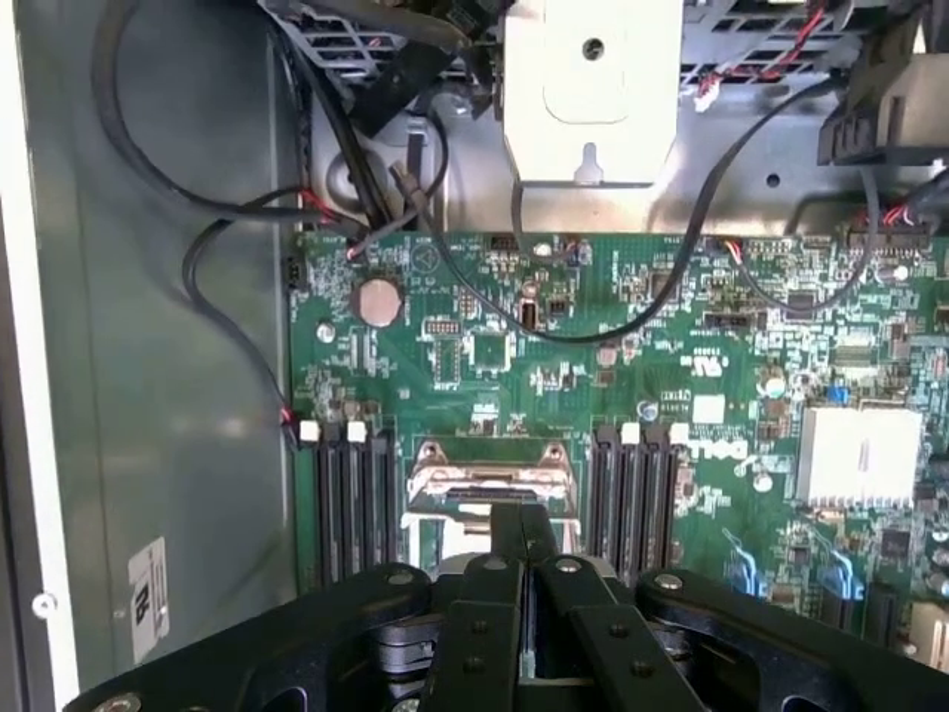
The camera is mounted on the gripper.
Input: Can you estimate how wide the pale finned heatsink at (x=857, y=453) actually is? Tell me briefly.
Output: The pale finned heatsink at (x=857, y=453) is roughly 5.1 cm across.
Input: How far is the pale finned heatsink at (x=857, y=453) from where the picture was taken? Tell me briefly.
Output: From the viewpoint of this photo, the pale finned heatsink at (x=857, y=453) is 24.8 cm away.
